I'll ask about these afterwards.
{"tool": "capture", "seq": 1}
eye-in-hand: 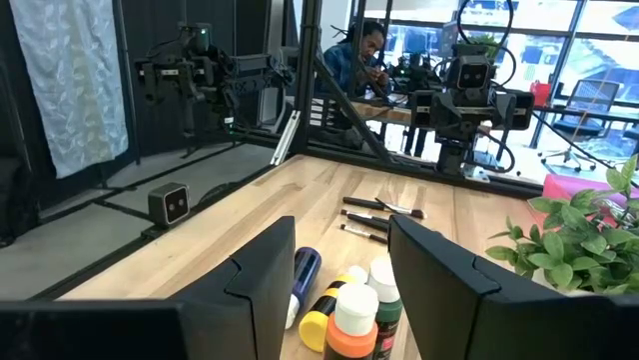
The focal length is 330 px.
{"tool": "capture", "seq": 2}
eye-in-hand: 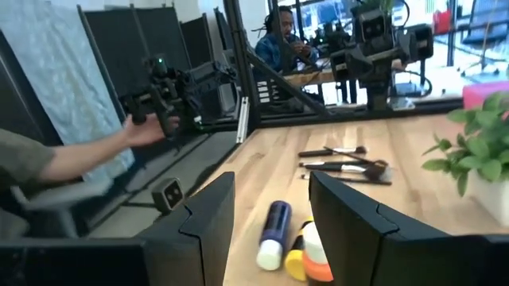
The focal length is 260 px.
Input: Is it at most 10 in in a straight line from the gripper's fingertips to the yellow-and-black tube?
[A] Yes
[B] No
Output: A
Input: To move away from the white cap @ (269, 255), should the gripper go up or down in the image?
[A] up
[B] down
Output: A
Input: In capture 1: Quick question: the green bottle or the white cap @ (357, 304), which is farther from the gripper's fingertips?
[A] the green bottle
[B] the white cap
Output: A
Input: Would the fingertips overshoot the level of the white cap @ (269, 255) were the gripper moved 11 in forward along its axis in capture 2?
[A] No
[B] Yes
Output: B
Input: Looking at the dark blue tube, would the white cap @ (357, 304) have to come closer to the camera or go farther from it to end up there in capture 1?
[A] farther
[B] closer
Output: A
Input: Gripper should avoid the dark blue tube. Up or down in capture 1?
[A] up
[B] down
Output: A
